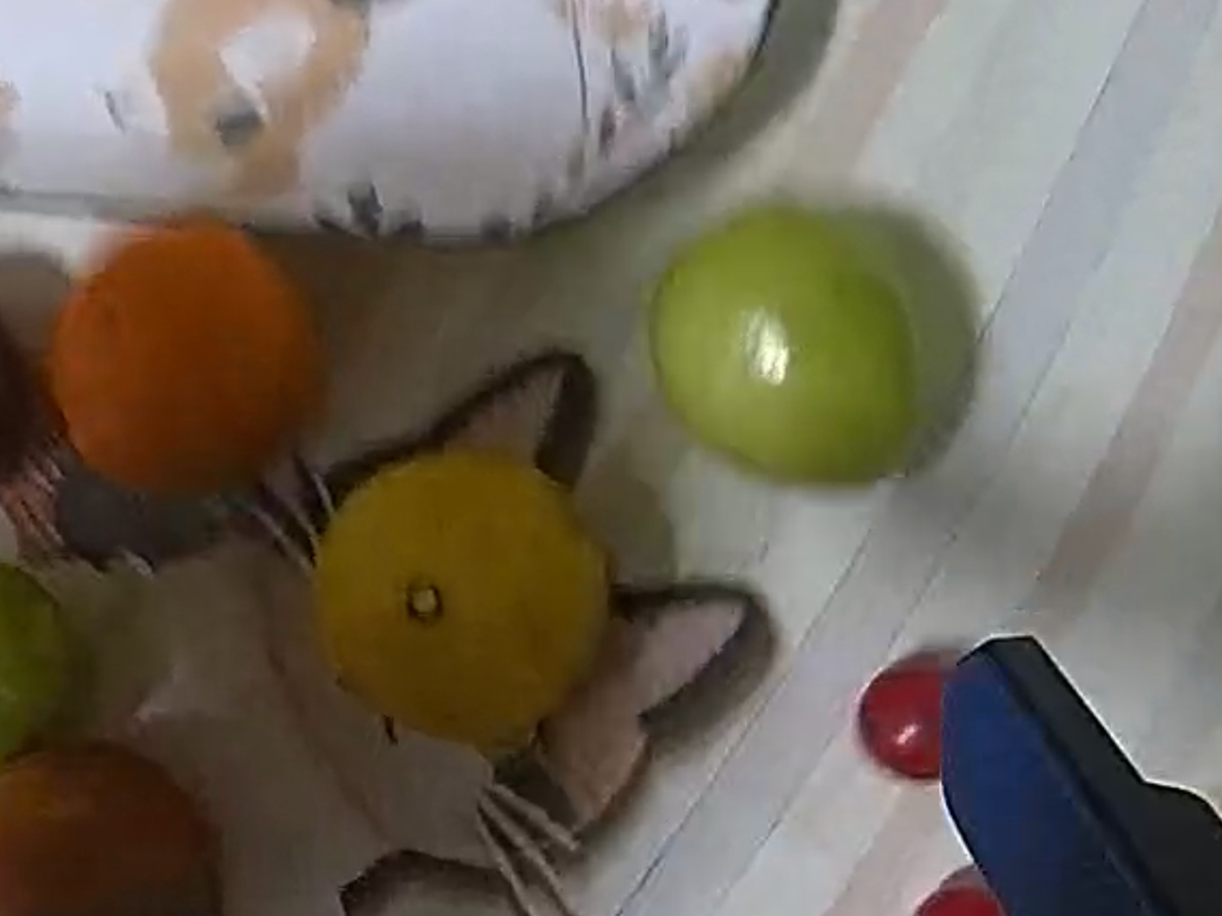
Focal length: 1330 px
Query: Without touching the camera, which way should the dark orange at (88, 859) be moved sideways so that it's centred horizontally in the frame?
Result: right
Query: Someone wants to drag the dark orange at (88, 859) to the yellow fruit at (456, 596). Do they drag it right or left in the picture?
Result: right
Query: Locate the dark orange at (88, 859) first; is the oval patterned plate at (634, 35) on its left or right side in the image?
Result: right
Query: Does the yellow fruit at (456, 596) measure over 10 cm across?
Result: nope
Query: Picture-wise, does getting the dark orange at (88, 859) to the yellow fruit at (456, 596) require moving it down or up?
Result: up
